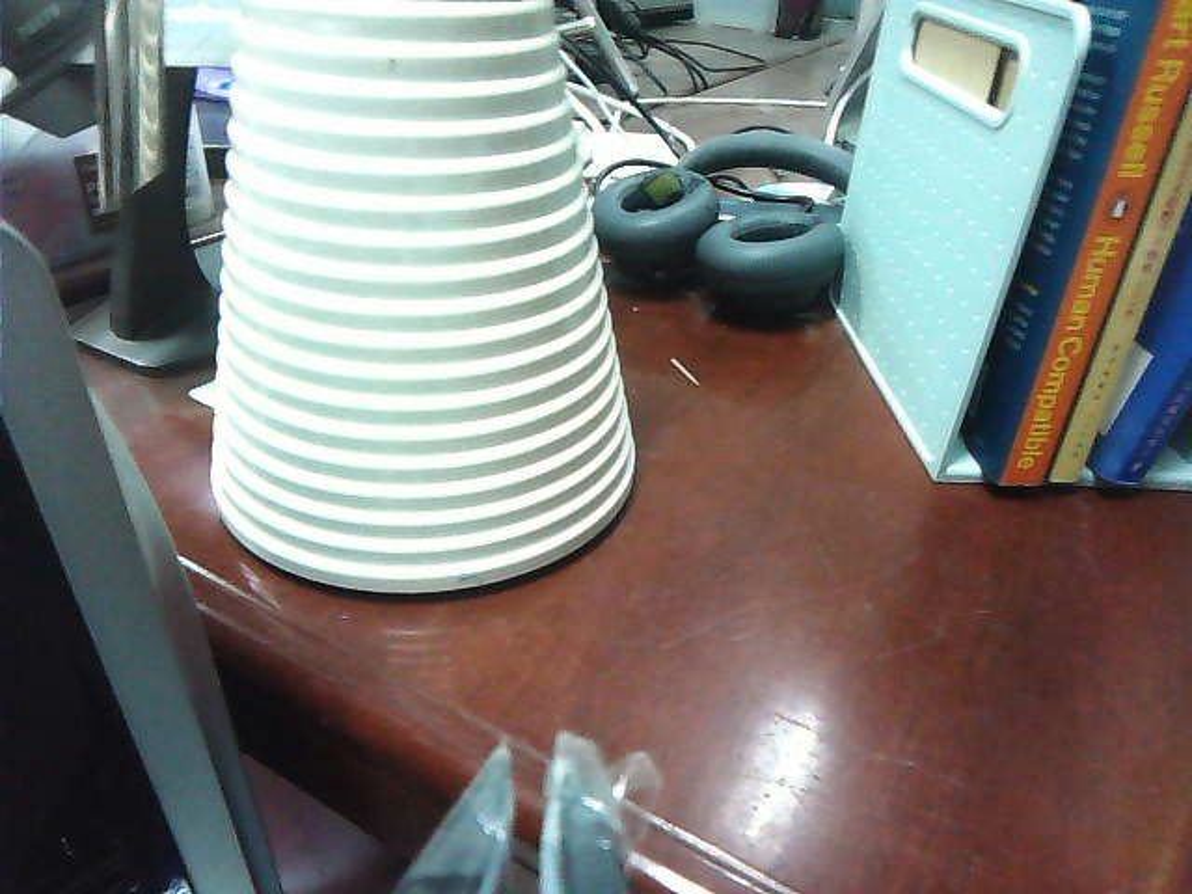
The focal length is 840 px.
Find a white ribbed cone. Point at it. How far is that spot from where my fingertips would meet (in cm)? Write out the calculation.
Where the fingertips would meet: pixel (529, 788), depth: about 9.5 cm
White ribbed cone: pixel (421, 300), depth: about 26.3 cm
Forward = object depth - fingertip depth = 26.3 - 9.5 = 16.8 cm
Right of the fingertips: about -5.0 cm
Down from the fingertips: about -8.4 cm
Straight-line distance = sqrt(forward^2 + right^2 + down^2) = sqrt(16.8^2 + (-5.0)^2 + (-8.4)^2) = 19.4 cm
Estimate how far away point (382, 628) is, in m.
0.289
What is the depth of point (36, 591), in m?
0.167
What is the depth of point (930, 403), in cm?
38.4
